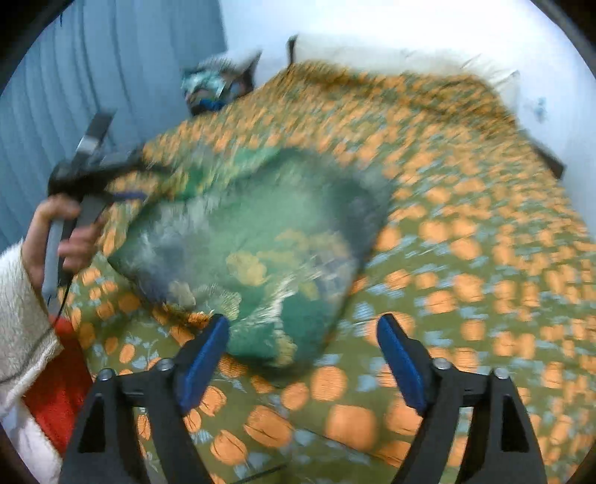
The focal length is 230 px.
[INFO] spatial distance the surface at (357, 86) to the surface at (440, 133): 613 millimetres
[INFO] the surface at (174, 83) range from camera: 1301 millimetres
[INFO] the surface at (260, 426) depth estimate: 180 millimetres
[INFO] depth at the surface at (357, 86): 978 millimetres
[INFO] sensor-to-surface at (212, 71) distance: 1503 millimetres
